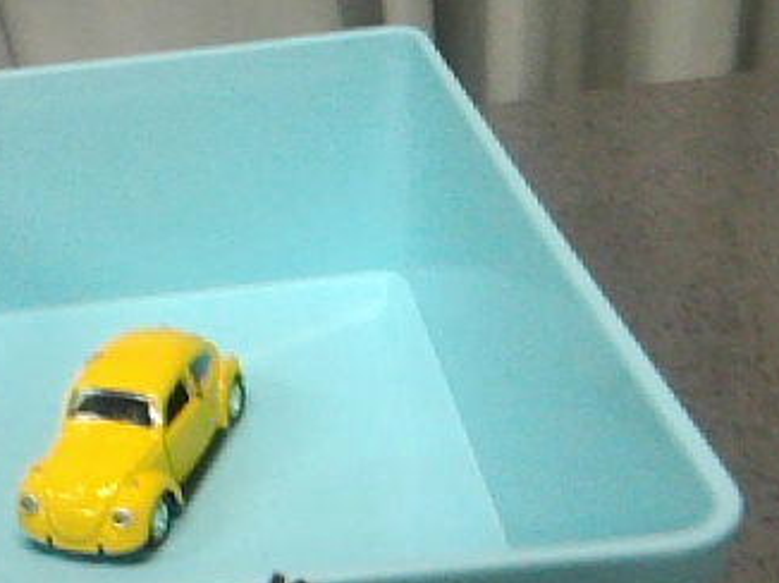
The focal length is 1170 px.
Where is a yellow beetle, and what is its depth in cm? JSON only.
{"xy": [146, 409], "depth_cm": 36.3}
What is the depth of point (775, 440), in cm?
38.1
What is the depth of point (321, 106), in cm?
46.5
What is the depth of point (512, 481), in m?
0.336
